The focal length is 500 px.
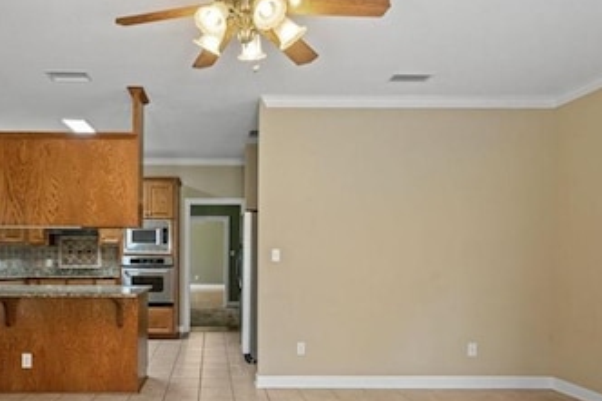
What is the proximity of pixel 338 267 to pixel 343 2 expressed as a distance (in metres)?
2.69

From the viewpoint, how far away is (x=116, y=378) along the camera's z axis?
3.99 metres

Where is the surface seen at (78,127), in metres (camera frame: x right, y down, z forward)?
(-2.58, -0.84, 5.52)

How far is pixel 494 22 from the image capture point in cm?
336

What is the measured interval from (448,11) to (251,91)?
5.77ft

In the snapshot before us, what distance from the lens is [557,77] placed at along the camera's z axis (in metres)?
4.46

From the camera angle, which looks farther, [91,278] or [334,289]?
[91,278]

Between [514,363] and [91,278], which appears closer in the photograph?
[514,363]

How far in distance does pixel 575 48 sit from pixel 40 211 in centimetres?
423

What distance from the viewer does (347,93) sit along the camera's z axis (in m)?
4.59

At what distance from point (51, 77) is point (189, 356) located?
3429 mm

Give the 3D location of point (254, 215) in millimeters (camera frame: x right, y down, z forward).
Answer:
(-552, 177, 5603)

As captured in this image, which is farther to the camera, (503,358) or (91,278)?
(91,278)

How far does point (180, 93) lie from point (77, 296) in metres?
1.97

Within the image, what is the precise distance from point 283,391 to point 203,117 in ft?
9.19

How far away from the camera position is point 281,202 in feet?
15.0

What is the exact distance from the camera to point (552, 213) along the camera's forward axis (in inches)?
197

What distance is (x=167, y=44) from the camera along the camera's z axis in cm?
335

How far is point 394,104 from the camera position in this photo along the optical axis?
481 cm

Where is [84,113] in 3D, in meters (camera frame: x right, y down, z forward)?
(-2.25, -0.90, 4.96)

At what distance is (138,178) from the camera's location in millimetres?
4300
